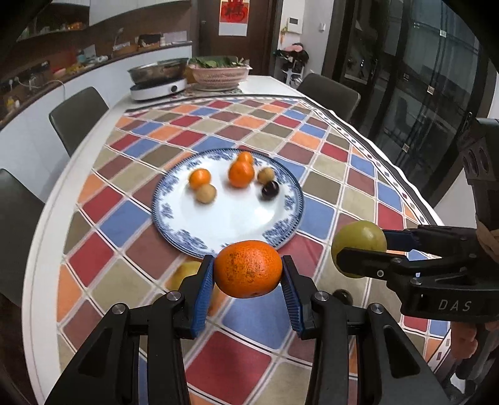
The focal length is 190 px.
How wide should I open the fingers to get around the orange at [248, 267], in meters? Probably around 0.04 meters.
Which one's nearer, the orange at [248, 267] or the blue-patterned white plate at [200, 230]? It's the orange.
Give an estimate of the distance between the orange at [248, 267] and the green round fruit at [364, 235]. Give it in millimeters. Approximately 96 millimeters.
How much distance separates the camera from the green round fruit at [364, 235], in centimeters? Its depth is about 13 centimeters.
